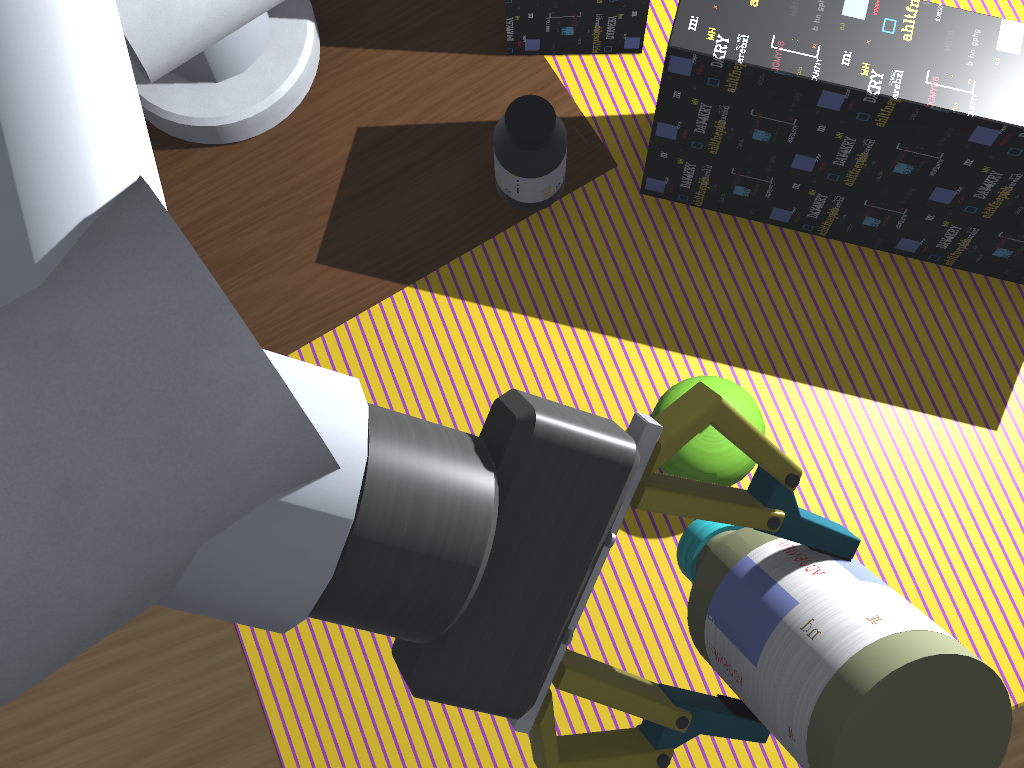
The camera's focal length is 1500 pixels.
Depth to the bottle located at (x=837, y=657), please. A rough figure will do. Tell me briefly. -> Estimated at 45 centimetres.
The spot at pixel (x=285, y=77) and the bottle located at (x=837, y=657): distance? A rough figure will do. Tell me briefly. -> About 61 centimetres apart.
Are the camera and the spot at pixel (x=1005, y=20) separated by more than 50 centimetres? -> yep
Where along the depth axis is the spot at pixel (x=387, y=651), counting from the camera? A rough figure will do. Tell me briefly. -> Close to 89 centimetres.
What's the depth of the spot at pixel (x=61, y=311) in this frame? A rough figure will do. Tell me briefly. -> 37 centimetres.
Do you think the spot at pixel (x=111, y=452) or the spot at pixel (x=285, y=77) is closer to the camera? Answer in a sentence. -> The spot at pixel (x=111, y=452) is closer to the camera.
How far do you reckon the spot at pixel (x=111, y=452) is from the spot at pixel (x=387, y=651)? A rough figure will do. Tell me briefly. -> About 54 centimetres apart.
